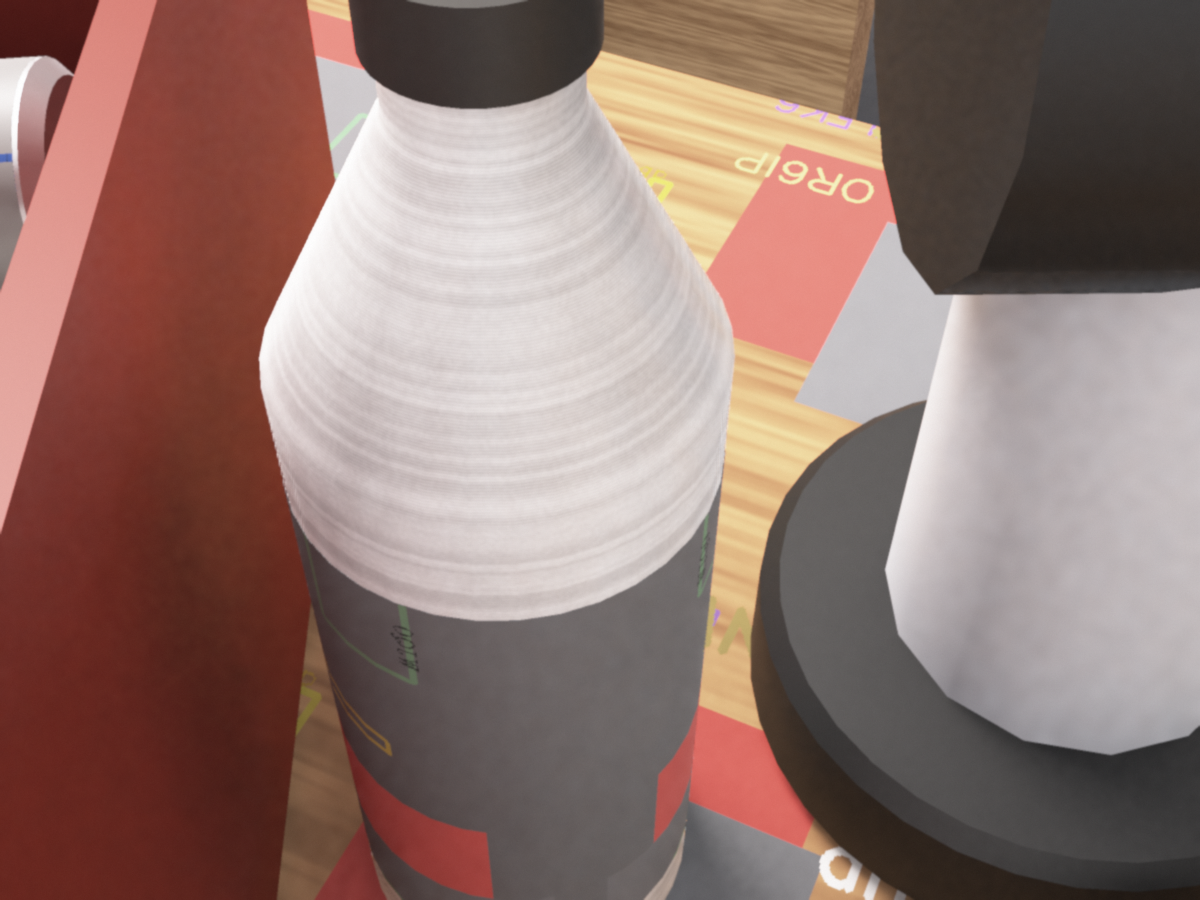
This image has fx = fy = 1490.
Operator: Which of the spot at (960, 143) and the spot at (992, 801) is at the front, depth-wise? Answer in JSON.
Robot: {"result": "spot at (960, 143)"}
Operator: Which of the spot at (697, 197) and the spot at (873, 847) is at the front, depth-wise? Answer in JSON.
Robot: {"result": "spot at (873, 847)"}
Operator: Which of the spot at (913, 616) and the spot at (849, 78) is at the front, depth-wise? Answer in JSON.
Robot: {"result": "spot at (913, 616)"}
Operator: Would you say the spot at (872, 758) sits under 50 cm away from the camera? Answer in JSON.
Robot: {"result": true}
